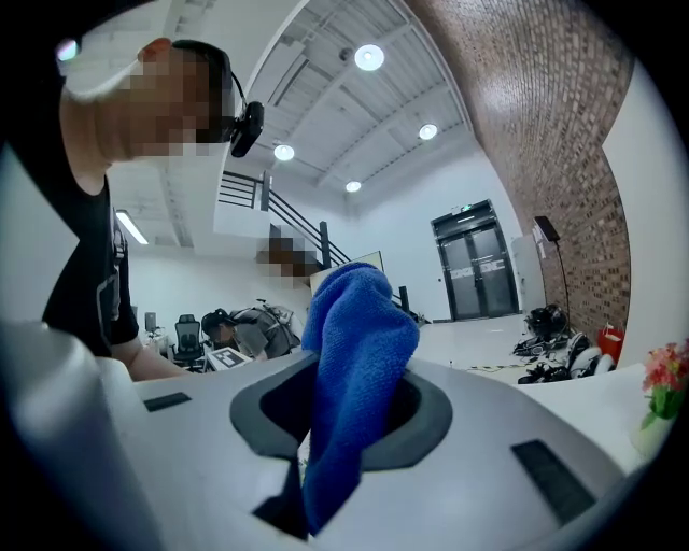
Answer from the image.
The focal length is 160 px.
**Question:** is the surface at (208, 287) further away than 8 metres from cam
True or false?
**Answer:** False

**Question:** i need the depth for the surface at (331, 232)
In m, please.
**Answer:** It's 6.11 metres away.

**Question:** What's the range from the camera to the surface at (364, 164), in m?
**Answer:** The depth is 5.59 metres.

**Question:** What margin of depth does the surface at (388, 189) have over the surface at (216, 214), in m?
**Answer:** Estimated 3.45 metres.

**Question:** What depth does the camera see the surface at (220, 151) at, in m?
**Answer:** It's roughly 1.07 metres from the lens.

